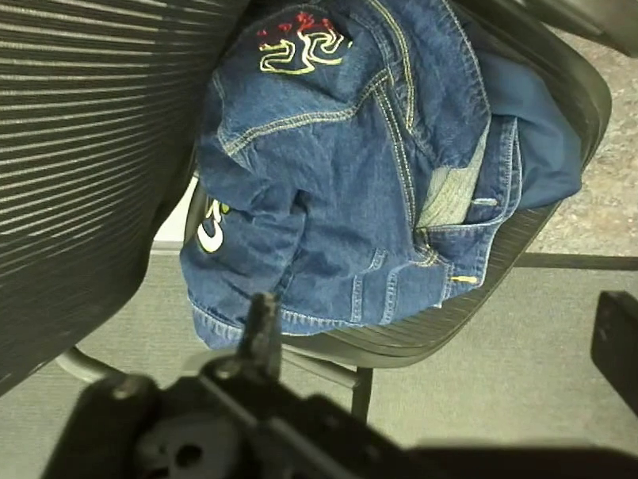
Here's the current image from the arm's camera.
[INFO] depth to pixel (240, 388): 11.0cm
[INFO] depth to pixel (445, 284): 71.1cm
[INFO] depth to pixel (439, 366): 144.4cm
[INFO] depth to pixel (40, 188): 43.6cm
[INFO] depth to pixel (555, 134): 57.0cm
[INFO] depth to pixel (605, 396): 147.4cm
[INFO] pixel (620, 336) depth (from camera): 14.4cm
